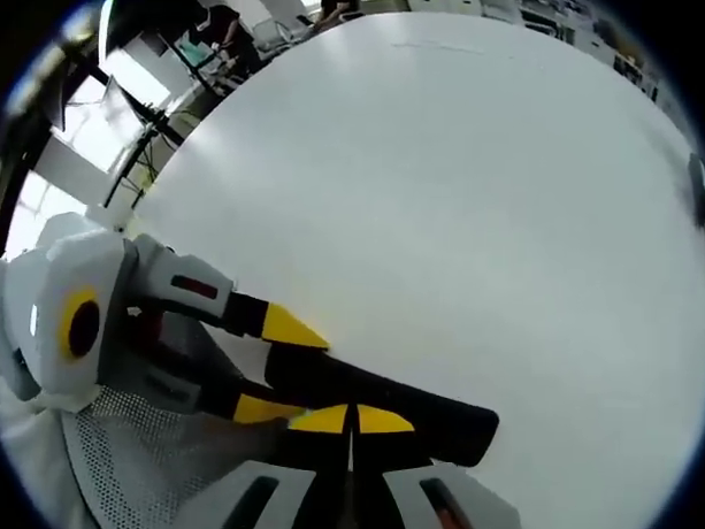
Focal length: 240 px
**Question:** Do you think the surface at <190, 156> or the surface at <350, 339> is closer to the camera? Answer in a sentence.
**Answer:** For the surface at <190, 156> versus the surface at <350, 339>, closer to the camera is the surface at <350, 339>.

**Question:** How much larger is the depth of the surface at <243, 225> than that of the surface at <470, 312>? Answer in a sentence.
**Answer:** The camera's distance to the surface at <243, 225> is greater than its distance to the surface at <470, 312> by 0.096m.

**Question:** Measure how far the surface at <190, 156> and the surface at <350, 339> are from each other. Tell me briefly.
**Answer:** Straight-line distance, the surface at <190, 156> to the surface at <350, 339>: 0.509m.

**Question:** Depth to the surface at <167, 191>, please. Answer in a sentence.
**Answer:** The z-distance from the camera to the surface at <167, 191> is 0.377m.

